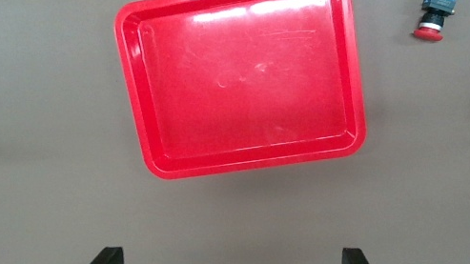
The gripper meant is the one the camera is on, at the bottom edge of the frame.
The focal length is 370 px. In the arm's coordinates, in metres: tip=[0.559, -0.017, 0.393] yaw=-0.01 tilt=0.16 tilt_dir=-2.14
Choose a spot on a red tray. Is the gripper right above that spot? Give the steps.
Red tray: pixel (240, 160)
Where the gripper would land: (273, 97)
Offset right in the image: about -0.050 m
Offset up in the image: about -0.091 m
Image right, in the arm's axes = (cos(yaw), sin(yaw)) = (cos(-0.01), sin(-0.01)) = (1.000, -0.010)
Image up, in the arm's axes = (-sin(yaw), cos(yaw)) = (0.010, 1.000)
Move = offset right * image right + offset up * image up = -0.050 * (1.000, -0.010) + (-0.091) * (0.010, 1.000) = (-0.051, -0.090) m
New position = tip + move = (0.559, -0.017) + (-0.051, -0.090) = (0.508, -0.107) m
Length of the move = sqrt((-0.051)^2 + (-0.090)^2) = 0.103 m
Lined up (within 0.02 m)? 0.103 >= 0.02, so no
